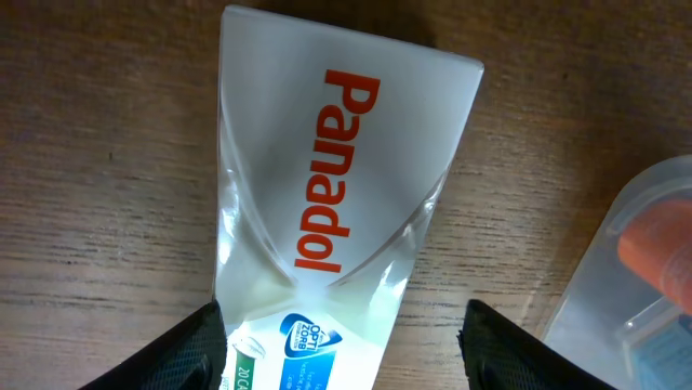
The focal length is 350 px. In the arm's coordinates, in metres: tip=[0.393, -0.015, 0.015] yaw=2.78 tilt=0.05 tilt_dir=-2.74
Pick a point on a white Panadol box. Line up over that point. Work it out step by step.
White Panadol box: at (344, 102)
Spot straight below the gripper: (343, 319)
Gap right in the picture ≈ 0.000 m
Gap up in the picture ≈ 0.058 m
Picture right, in the arm's axes = (cos(yaw), sin(yaw)) = (cos(2.78), sin(2.78)) = (-0.935, 0.354)
Picture up, in the arm's axes = (-sin(yaw), cos(yaw)) = (-0.354, -0.935)
Move = gap right * picture right + gap up * picture up = 0.000 * (-0.935, 0.354) + 0.058 * (-0.354, -0.935) = (-0.021, -0.054) m
Target = tip + move = (0.393, -0.015) + (-0.021, -0.054) = (0.372, -0.069) m
Length of the move = sqrt((-0.021)^2 + (-0.054)^2) = 0.058 m
Lined up before the move (within 0.02 m)? 0.058 >= 0.02, so no
